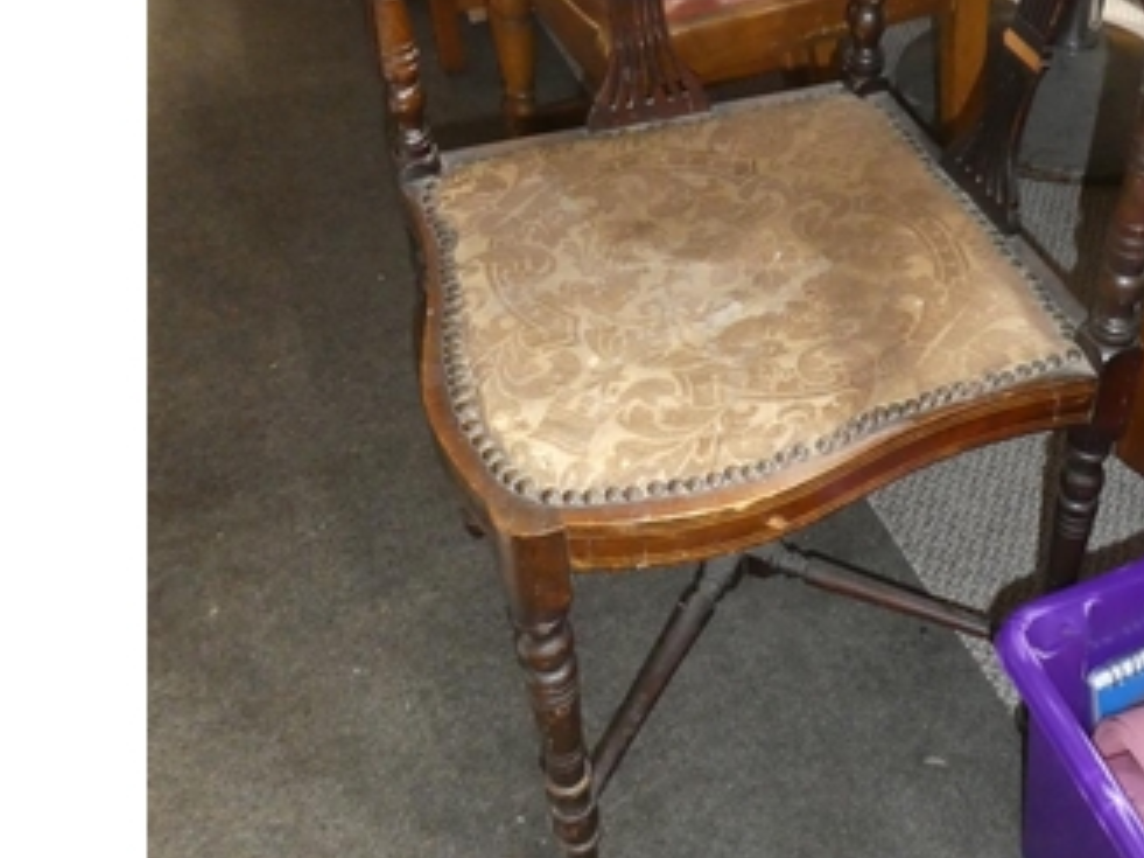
Please tell me the depth of the seat cushion as seen from the camera. I need it in meters. No need to be exact.
=> 1.2 m
Length of the seat cushion (longest side), in meters? No need to be exact.
=> 0.4 m
